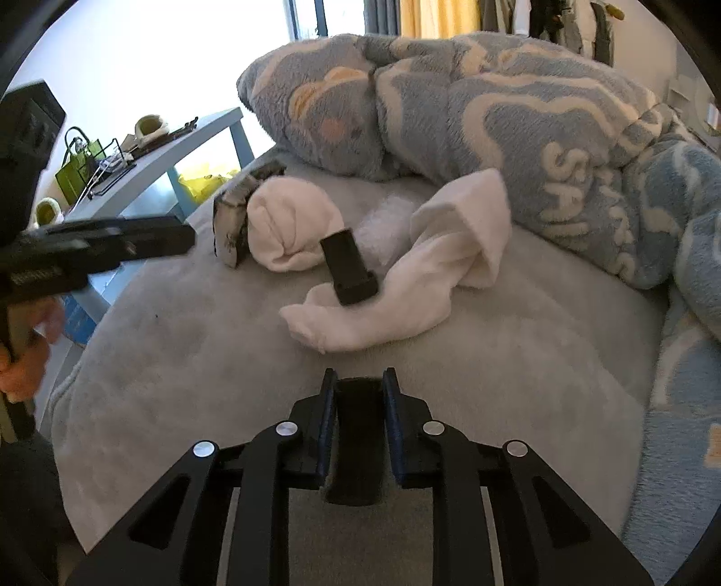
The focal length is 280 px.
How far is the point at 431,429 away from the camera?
7.6cm

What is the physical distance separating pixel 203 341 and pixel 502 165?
0.24 metres

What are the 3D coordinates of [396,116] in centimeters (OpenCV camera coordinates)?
(3.1, -15.9, 19.3)

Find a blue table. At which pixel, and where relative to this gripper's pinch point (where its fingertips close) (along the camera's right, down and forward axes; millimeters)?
(158, 158), offset (-465, -373, 317)

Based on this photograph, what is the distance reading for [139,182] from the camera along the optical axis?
419 mm

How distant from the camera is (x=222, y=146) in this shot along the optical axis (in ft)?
3.57

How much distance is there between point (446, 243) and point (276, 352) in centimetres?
10.6

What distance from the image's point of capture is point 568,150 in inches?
5.65

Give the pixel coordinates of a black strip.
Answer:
[358,433]

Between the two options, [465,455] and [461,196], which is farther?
[461,196]

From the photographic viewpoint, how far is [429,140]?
0.621 ft

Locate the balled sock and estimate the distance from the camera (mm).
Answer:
[291, 226], 153 mm

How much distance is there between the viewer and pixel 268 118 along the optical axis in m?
0.21

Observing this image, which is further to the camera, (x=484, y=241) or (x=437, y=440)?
(x=484, y=241)

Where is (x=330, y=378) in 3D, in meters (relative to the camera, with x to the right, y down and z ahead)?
(-0.012, 0.030, 0.110)

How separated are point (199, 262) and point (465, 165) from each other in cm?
21.8

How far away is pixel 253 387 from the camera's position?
12.5 centimetres

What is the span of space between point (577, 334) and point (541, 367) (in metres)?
0.05

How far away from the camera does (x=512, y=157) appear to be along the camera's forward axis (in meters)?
0.16

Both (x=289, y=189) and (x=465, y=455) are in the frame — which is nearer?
(x=465, y=455)

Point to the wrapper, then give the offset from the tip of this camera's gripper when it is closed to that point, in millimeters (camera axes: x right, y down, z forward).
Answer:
(237, 217), offset (-74, -89, 19)
